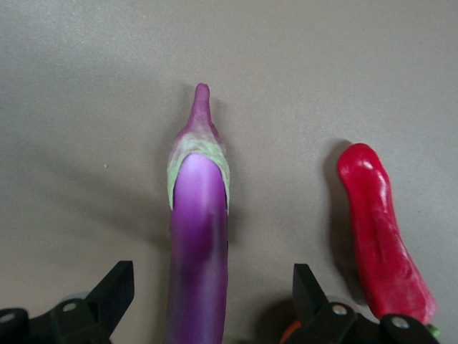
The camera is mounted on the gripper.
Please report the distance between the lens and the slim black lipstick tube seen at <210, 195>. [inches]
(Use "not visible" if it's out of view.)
not visible
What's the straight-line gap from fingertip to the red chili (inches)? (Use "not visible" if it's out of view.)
4.2
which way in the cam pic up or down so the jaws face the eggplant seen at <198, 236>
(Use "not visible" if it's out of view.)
up
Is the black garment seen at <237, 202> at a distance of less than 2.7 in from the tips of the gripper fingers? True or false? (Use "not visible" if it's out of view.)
not visible
